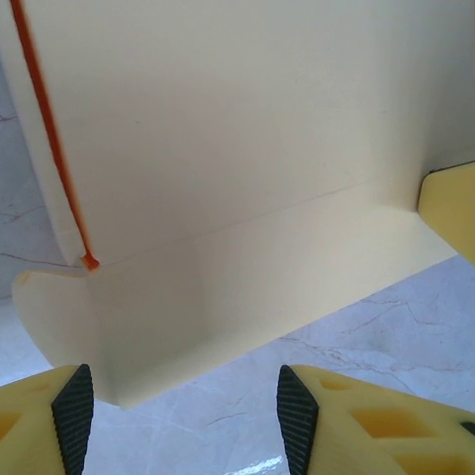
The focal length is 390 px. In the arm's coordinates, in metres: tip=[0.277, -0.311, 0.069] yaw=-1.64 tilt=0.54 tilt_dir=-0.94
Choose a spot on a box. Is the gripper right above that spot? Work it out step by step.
Box: pixel (247, 129)
Spot straight below the gripper: (172, 372)
Gap right in the image ~ 0.023 m
Gap up in the image ~ 0.063 m
Image right, in the arm's axes = (cos(yaw), sin(yaw)) = (cos(-1.64), sin(-1.64)) = (-0.069, -0.998)
Image up, in the arm's axes = (-sin(yaw), cos(yaw)) = (0.998, -0.069)
Move = gap right * image right + gap up * image up = 0.023 * (-0.069, -0.998) + 0.063 * (0.998, -0.069) = (0.061, -0.027) m
Target = tip + move = (0.277, -0.311) + (0.061, -0.027) = (0.338, -0.338) m
Distance to move = sqrt(0.061**2 + (-0.027)**2) = 0.067 m
Lined up (within 0.02 m)? 0.067 >= 0.02, so no
